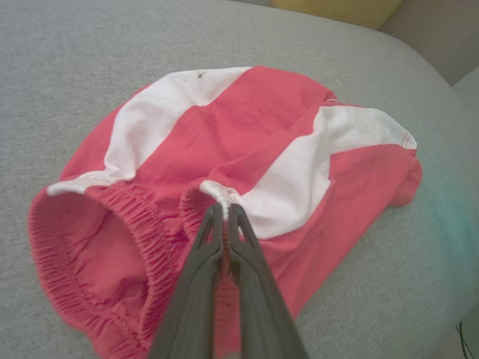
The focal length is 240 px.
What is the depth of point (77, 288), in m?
0.122
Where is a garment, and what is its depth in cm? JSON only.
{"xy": [243, 136], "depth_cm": 16.2}
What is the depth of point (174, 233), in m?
0.126
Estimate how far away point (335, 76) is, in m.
0.300
